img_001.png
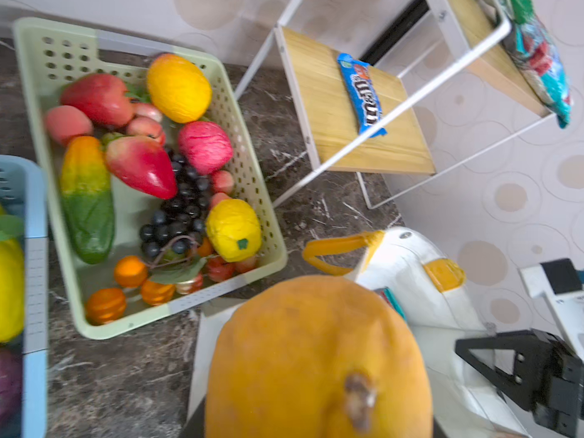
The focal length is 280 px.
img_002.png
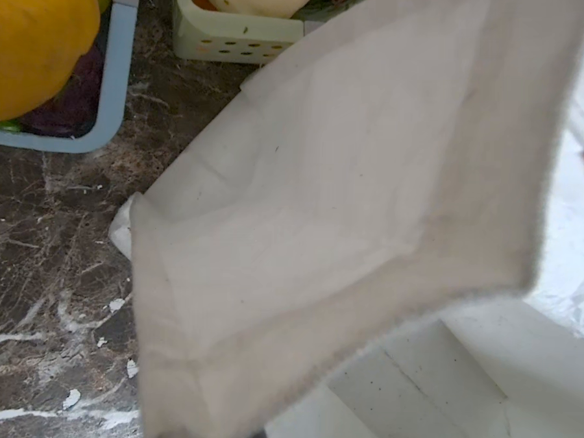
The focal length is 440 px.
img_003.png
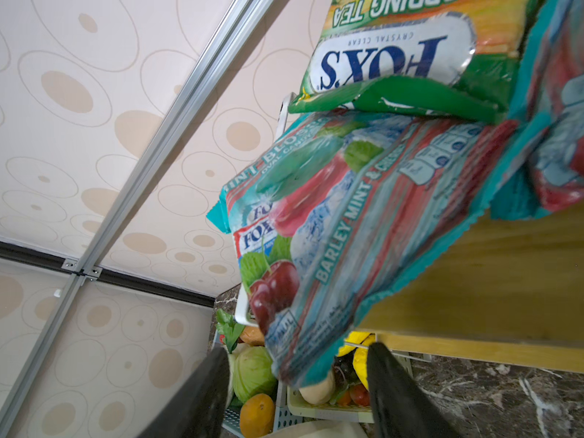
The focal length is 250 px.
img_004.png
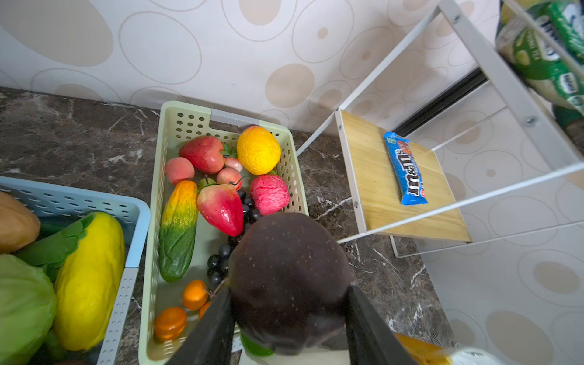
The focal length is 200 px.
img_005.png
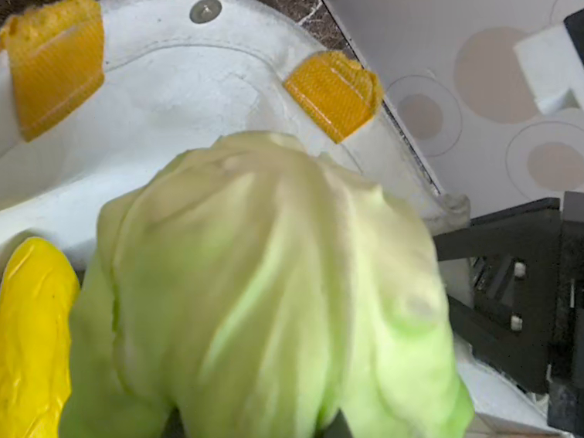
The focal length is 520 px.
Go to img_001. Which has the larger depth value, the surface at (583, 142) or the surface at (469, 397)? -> Farther: the surface at (583, 142)
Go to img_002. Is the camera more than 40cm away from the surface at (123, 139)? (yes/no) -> No.
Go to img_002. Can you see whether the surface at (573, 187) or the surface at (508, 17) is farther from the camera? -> The surface at (573, 187), it's more distant.
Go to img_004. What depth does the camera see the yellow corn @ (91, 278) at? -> Somewhere near 19.7cm.
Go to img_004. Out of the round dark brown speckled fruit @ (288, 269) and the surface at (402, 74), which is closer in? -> The round dark brown speckled fruit @ (288, 269) is closer.
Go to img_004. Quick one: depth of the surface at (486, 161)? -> The camera is 50.6cm from the surface at (486, 161).
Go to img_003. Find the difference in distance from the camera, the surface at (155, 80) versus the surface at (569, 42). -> I'd say 27.4cm.
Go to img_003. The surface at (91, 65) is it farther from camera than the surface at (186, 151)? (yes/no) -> No.
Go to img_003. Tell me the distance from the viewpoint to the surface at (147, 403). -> Close to 72.8cm.
